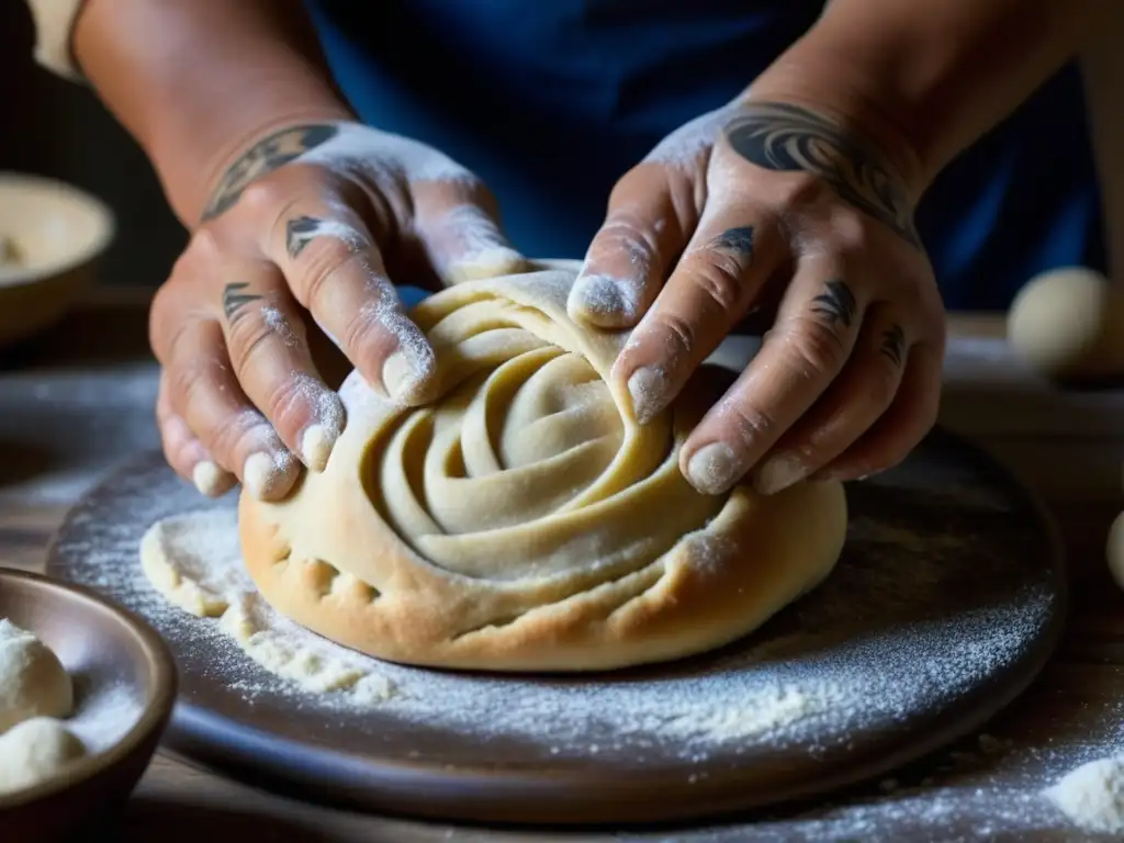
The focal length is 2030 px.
In the real world, the longest dimension of the dough near <527, 508> is about 8.1 in.
The depth of the wooden board is 25.7 in.
